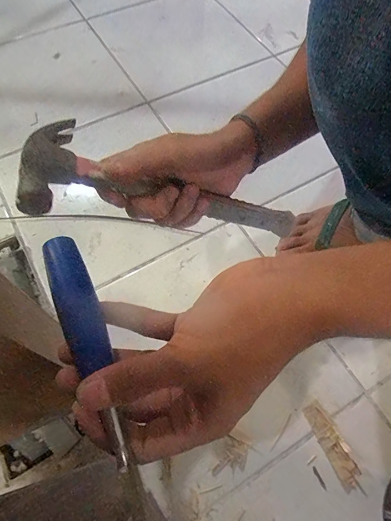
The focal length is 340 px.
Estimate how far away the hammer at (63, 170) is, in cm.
32.2
